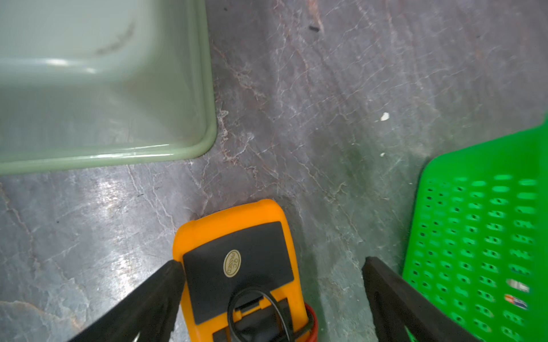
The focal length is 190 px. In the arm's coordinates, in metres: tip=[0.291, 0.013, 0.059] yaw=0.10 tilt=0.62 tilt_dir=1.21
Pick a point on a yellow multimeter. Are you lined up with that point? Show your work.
Yellow multimeter: at (237, 234)
Going straight down, the gripper lands at: (266, 260)
Offset right in the image ≈ -0.017 m
Offset up in the image ≈ 0.015 m
Image right, in the arm's axes = (cos(yaw), sin(yaw)) = (cos(0.10), sin(0.10)) = (0.995, 0.100)
Image up, in the arm's axes = (-sin(yaw), cos(yaw)) = (-0.100, 0.995)
Move = offset right × image right + offset up × image up = -0.017 × (0.995, 0.100) + 0.015 × (-0.100, 0.995) = (-0.018, 0.013) m
Goal = tip + move = (0.291, 0.013) + (-0.018, 0.013) = (0.273, 0.026) m
Distance to move = √((-0.018)² + 0.013²) = 0.022 m
Lined up (within 0.02 m)? 0.022 ≥ 0.02, so no
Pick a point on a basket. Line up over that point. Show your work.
Basket: at (474, 225)
Going straight down, the gripper lands at: (266, 260)
Offset right in the image ≈ 0.136 m
Offset up in the image ≈ 0.012 m
Image right, in the arm's axes = (cos(yaw), sin(yaw)) = (cos(0.10), sin(0.10)) = (0.995, 0.100)
Image up, in the arm's axes = (-sin(yaw), cos(yaw)) = (-0.100, 0.995)
Move = offset right × image right + offset up × image up = 0.136 × (0.995, 0.100) + 0.012 × (-0.100, 0.995) = (0.134, 0.026) m
Goal = tip + move = (0.291, 0.013) + (0.134, 0.026) = (0.425, 0.039) m
Distance to move = √(0.134² + 0.026²) = 0.136 m
Lined up to begin with (within 0.02 m)? 0.136 ≥ 0.02, so no
